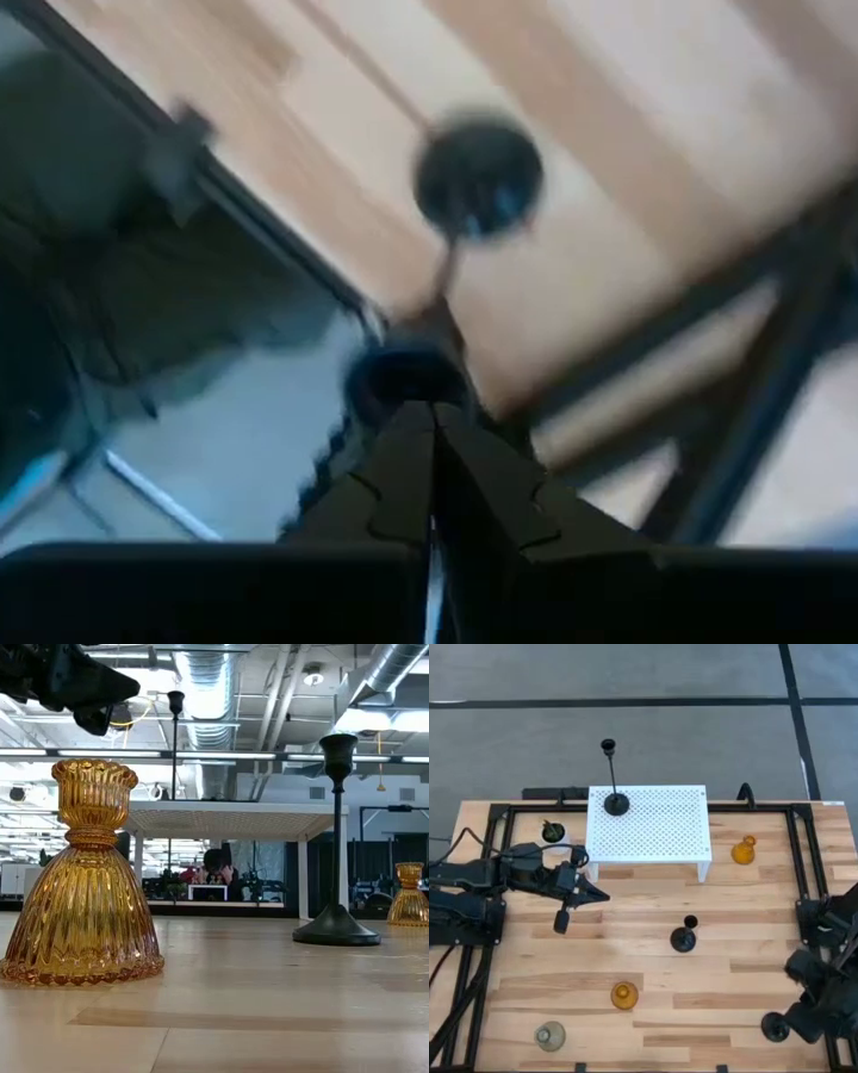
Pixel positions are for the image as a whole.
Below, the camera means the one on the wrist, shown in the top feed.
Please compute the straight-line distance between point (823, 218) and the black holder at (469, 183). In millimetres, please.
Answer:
Straight line: 167 millimetres.
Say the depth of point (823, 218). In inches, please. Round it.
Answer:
The depth is 11 inches.
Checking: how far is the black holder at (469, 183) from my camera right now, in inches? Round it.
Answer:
It's roughly 12 inches from the lens.
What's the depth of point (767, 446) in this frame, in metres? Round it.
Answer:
It's 0.25 metres away.
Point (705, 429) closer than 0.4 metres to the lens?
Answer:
Yes.
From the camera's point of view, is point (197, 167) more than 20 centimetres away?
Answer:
Yes.
